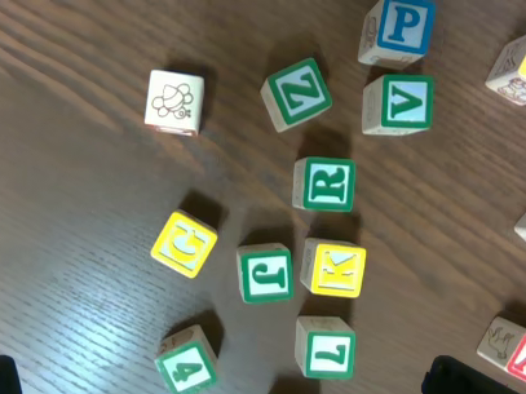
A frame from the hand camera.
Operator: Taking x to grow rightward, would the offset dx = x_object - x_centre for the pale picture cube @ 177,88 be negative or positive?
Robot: negative
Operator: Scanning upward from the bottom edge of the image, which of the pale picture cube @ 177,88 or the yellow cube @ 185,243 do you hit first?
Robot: the yellow cube
